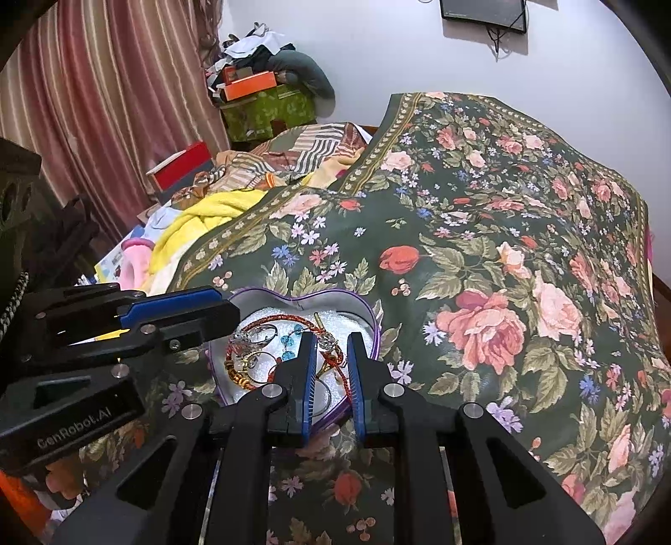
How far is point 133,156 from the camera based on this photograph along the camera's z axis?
1.103 metres

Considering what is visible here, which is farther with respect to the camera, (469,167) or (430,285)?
(469,167)

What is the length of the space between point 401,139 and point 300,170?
0.470 metres

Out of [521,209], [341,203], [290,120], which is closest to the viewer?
[341,203]

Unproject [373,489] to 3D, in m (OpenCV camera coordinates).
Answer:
(0.026, 0.119, 0.108)

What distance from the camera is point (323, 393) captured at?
12.5cm

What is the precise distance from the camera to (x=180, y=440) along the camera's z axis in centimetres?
5.2

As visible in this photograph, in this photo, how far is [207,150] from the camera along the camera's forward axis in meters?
0.937

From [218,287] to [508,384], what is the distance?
8.68 inches

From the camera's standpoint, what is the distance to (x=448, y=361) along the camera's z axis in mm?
130

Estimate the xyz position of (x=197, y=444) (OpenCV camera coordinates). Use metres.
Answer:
(-0.035, 0.046, 0.054)

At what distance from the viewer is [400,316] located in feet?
0.519

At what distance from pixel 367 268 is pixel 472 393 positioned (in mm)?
115

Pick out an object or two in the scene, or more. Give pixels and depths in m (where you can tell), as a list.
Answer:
- floral bedspread (482, 260): 0.166 m
- heart-shaped tin (363, 311): 0.147 m
- red cord bracelet (289, 320)

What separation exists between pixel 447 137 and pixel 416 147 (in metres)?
0.089

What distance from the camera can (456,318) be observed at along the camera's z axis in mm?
142

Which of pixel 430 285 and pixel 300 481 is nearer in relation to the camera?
pixel 300 481

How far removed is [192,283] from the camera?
21.5 cm
